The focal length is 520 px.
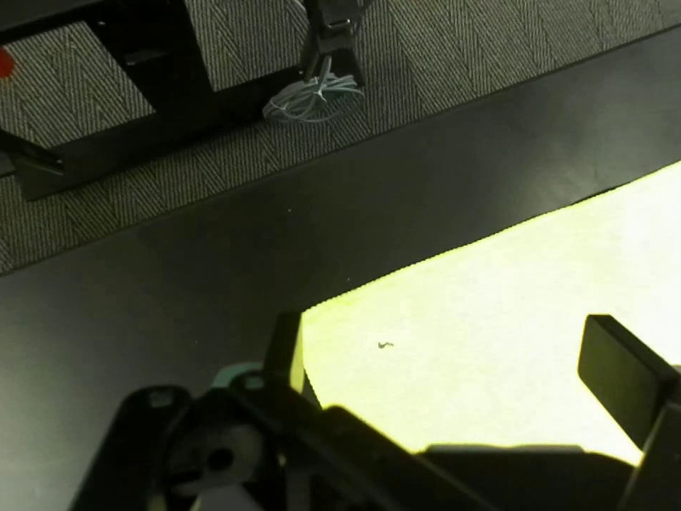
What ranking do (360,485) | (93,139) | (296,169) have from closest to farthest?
(360,485) → (296,169) → (93,139)

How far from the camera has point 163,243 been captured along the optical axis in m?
0.273

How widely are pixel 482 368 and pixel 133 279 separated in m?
0.202

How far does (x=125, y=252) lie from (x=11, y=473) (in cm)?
12.8

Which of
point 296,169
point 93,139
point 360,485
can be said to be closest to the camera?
point 360,485

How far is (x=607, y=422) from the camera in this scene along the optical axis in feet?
1.047

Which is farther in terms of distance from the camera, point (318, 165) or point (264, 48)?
point (264, 48)

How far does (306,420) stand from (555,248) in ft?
0.828

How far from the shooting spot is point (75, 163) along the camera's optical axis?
90.8 cm

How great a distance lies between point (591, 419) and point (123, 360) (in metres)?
0.275

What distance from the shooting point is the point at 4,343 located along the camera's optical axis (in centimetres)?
26.5

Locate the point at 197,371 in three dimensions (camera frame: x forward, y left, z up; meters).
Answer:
(0.280, 0.077, -0.062)

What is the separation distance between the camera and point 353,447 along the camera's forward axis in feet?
0.284

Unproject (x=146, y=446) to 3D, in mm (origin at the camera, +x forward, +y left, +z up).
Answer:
(93, 35, -34)

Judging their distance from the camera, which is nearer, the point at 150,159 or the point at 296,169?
the point at 296,169

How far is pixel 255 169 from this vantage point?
0.989 metres

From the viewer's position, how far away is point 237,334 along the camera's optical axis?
0.927 ft

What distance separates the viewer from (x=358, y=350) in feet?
0.961

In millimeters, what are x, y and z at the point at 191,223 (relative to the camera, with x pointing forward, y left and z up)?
(275, 78, 17)

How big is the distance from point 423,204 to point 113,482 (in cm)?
23.3

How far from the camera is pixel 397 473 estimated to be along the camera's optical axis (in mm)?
80

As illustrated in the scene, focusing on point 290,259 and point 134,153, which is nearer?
point 290,259

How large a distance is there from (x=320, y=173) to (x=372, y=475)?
8.60 inches
